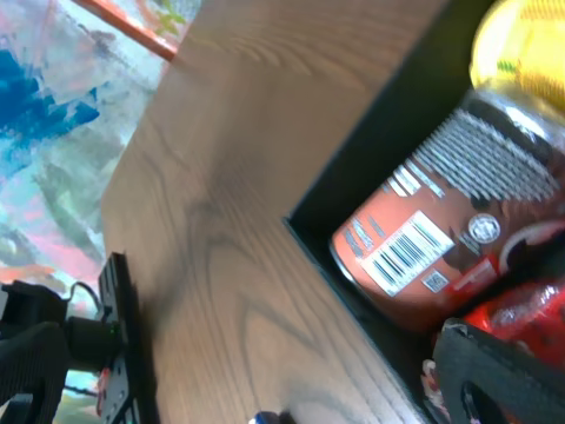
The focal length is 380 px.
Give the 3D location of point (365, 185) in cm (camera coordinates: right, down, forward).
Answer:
(4.7, -1.5, 22.4)

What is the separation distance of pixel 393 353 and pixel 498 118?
0.337ft

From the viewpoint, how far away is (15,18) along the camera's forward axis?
727 millimetres

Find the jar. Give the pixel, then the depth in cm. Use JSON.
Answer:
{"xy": [440, 225], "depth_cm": 16.7}

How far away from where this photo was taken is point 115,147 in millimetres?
929

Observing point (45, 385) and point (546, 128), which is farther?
point (546, 128)

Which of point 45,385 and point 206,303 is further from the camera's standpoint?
point 206,303

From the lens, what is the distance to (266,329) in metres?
0.318

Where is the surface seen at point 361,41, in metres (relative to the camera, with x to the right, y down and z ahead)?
(0.073, -0.157, 0.359)

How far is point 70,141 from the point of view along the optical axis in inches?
34.45

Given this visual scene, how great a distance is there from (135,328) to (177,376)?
0.130 meters

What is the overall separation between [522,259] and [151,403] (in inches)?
15.53

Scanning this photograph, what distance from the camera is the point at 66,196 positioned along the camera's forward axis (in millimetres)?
927

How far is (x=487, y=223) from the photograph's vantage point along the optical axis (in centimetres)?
16.1

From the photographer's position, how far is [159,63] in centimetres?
88.7

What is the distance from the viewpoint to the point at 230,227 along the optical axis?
1.373ft

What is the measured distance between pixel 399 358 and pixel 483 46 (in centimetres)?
15.4

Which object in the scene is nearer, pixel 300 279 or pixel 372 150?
pixel 372 150
